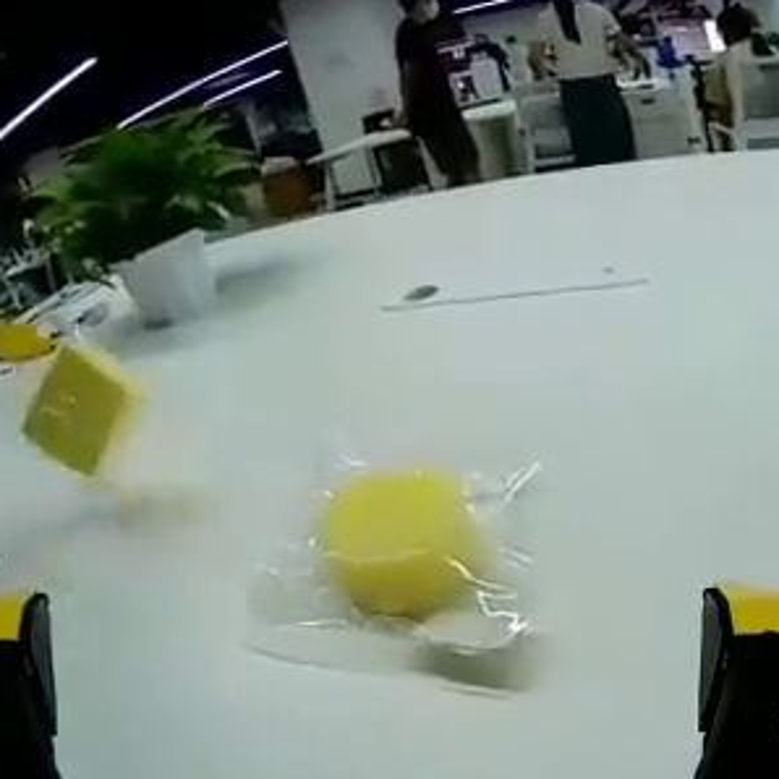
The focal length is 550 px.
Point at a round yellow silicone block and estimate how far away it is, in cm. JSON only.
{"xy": [403, 537], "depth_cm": 24.6}
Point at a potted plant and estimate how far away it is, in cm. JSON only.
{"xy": [137, 197], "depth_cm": 73.5}
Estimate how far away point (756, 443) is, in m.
0.264
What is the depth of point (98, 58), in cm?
413.0
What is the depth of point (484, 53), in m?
4.622
